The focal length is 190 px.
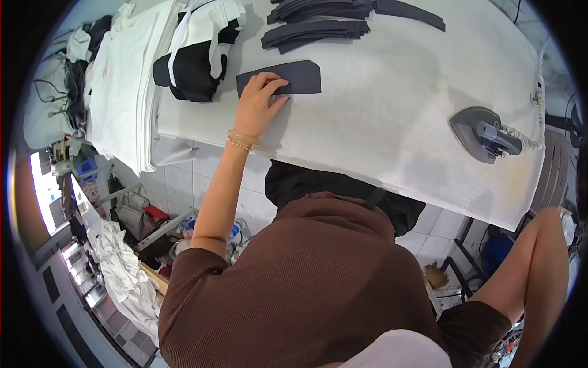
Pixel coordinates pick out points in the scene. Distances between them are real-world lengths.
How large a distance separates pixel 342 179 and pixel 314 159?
0.073m

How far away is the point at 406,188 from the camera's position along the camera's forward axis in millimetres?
380

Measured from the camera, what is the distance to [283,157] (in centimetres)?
40.6

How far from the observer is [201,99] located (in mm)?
360

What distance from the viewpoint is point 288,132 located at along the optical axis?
0.385 metres

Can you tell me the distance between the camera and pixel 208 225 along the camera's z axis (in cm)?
32.0

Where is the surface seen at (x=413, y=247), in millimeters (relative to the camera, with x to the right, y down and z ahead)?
(860, 495, 1230)

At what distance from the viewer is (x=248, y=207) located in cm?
134.3

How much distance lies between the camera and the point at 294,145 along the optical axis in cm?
38.9

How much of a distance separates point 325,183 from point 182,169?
1475 mm

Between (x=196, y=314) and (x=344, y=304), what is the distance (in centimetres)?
14.5

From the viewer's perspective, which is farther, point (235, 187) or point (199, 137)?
point (199, 137)

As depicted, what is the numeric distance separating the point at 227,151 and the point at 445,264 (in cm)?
186.9

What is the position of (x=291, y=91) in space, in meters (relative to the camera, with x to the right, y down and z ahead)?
(-0.024, -0.186, 0.348)

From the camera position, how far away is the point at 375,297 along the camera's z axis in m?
0.159

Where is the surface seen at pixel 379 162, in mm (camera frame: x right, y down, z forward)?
(162, -46, 373)

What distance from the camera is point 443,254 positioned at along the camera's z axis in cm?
121.1

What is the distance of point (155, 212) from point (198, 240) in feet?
5.993

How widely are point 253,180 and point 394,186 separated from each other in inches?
40.84
